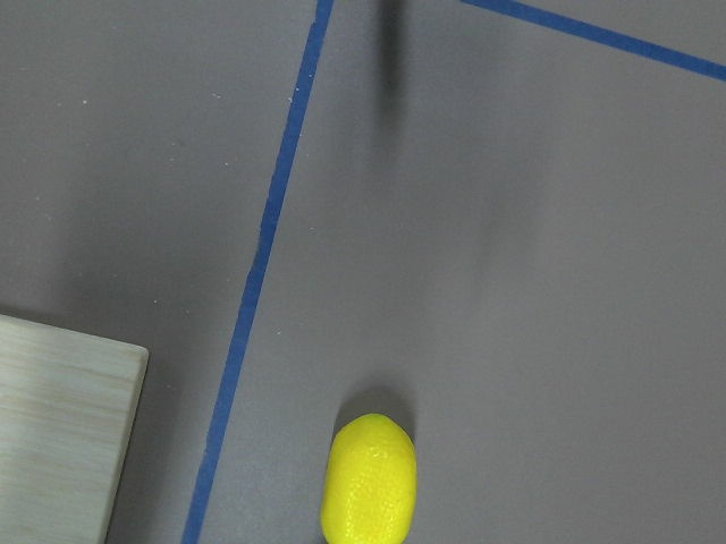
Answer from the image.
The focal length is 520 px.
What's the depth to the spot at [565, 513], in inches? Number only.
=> 13.3
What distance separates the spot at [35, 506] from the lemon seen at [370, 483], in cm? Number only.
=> 19.3
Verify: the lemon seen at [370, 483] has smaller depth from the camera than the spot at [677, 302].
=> yep
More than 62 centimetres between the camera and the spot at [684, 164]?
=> nope
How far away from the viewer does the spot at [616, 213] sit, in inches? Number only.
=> 13.4
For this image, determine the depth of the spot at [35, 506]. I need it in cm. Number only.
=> 30.0
